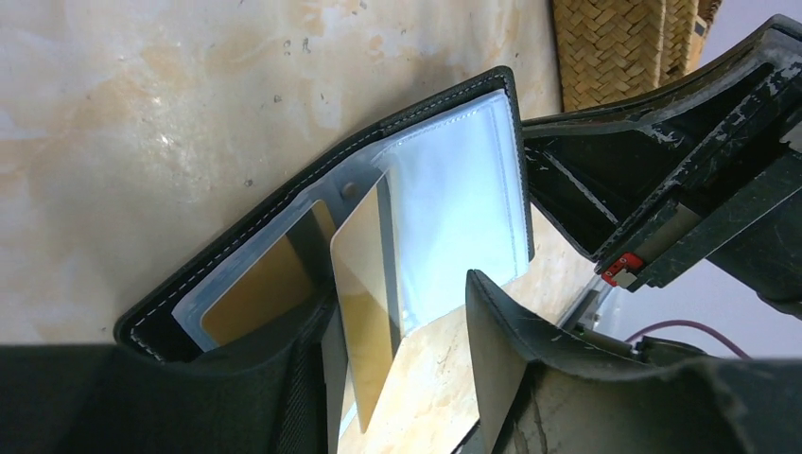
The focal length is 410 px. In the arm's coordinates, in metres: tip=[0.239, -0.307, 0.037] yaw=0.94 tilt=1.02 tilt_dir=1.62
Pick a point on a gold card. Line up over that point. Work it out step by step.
Gold card: pixel (290, 271)
Spot straight below the gripper: (385, 272)
Error right in the picture ~ -0.039 m
Error up in the picture ~ 0.012 m
Picture right, in the arm's axes = (cos(yaw), sin(yaw)) = (cos(0.94), sin(0.94)) = (0.590, 0.808)
Picture up, in the arm's axes = (-sin(yaw), cos(yaw)) = (-0.808, 0.590)
Move = error right * picture right + error up * picture up = -0.039 * (0.590, 0.808) + 0.012 * (-0.808, 0.590) = (-0.033, -0.024) m
Target = tip + move = (0.239, -0.307) + (-0.033, -0.024) = (0.206, -0.331) m
Length of the move = sqrt((-0.033)**2 + (-0.024)**2) = 0.041 m
Lined up to begin with (within 0.02 m)? 0.041 >= 0.02, so no
